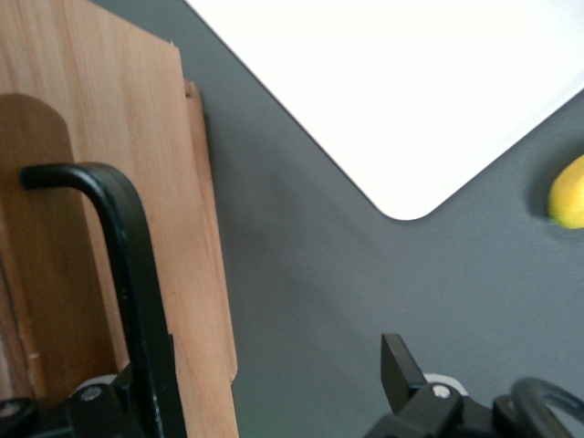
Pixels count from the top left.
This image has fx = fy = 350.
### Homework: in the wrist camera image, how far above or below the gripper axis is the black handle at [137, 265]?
up 1.8 inches

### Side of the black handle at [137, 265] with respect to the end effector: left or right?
left

